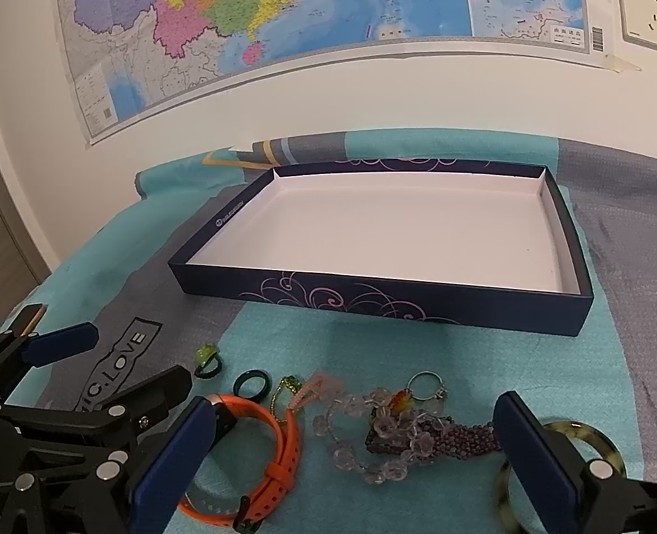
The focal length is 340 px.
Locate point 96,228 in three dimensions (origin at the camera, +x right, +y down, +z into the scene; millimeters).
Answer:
(-661, -127, 813)

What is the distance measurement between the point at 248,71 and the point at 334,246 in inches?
12.37

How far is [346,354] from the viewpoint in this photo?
0.188 meters

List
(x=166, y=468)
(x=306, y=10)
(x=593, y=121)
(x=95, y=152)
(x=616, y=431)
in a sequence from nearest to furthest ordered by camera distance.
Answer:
(x=166, y=468), (x=616, y=431), (x=593, y=121), (x=306, y=10), (x=95, y=152)

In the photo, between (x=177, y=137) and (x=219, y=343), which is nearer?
(x=219, y=343)

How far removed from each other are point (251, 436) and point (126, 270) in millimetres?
276

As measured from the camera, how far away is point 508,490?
4.14 inches

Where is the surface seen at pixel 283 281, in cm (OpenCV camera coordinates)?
(-2.9, 0.9, 21.6)

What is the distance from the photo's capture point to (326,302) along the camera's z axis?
215mm

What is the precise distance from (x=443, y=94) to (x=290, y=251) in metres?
0.254

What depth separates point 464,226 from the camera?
26.4 centimetres

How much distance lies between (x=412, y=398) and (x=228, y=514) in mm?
102

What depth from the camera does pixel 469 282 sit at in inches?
8.33

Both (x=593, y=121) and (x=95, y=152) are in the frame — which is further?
(x=95, y=152)

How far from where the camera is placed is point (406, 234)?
0.270m

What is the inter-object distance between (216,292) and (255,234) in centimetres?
8.7

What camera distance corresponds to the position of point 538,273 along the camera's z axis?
0.205 m

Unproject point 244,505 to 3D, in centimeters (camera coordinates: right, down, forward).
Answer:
(-3.6, 9.4, 11.0)

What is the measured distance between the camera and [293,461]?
0.429ft

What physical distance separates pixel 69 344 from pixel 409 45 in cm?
42.1

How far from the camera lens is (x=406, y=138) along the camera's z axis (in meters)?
0.378

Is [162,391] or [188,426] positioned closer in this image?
[188,426]

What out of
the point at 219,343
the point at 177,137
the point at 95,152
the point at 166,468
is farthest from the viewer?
the point at 95,152
